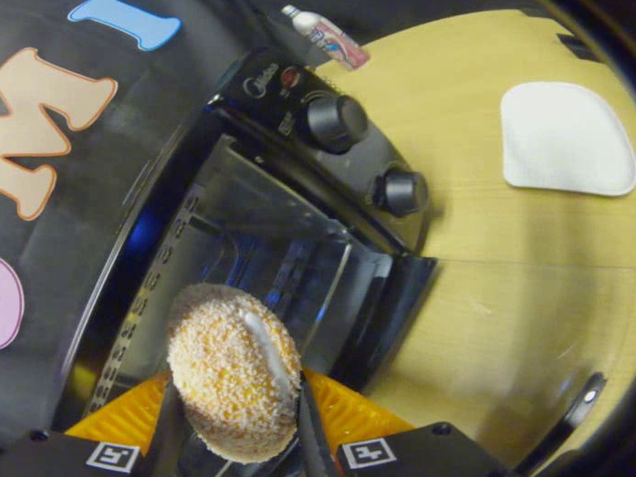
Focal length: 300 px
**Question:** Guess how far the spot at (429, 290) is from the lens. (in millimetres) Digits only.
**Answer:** 221

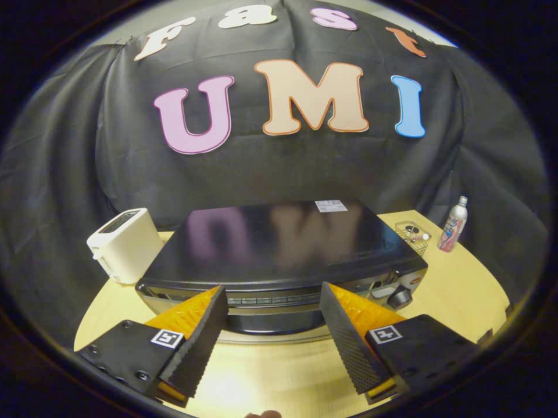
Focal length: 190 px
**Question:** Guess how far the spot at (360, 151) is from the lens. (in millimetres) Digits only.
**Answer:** 577

